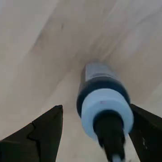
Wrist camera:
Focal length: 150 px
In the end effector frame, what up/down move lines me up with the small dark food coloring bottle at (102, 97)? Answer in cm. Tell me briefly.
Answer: Target offset 2.2 cm up.
